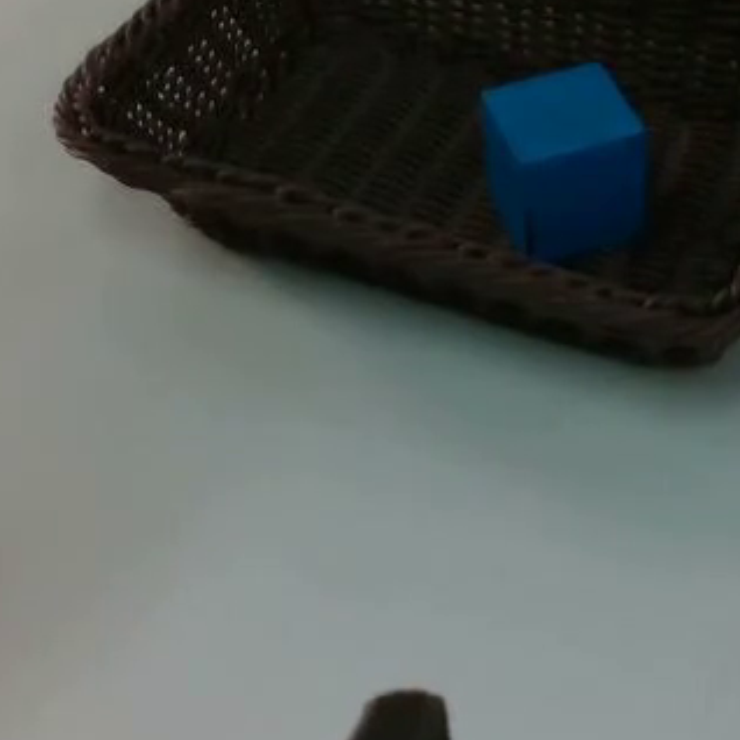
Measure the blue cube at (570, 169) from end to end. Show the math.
Actual size: about 6.7 cm
Edge pixels: (547, 76), (590, 250)
Size in pixels = sqrt((590 - 547)^2 + (250 - 76)^2) = 179 px
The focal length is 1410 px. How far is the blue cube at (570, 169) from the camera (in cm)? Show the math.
Depth = focal length * actual size / size in pixels = 1410 * 6.7 / 179 = 52.8 cm
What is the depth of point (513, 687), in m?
0.441
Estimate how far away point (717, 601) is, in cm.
45.8
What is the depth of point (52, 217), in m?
0.599
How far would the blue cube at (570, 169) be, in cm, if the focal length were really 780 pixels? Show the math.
Depth = focal length * actual size / size in pixels = 780 * 6.7 / 179 = 29.2 cm
